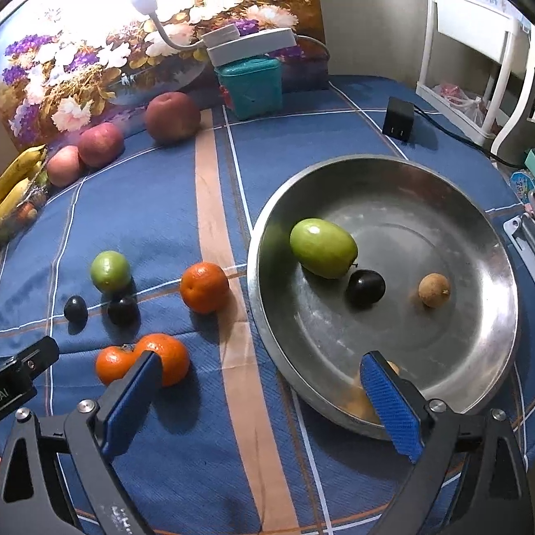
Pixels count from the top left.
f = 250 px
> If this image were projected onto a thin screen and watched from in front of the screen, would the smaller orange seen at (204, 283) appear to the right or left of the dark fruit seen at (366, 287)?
left
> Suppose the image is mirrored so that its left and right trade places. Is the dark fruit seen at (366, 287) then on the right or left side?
left
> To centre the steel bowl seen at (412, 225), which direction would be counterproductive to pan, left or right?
left
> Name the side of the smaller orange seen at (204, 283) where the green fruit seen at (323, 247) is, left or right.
right
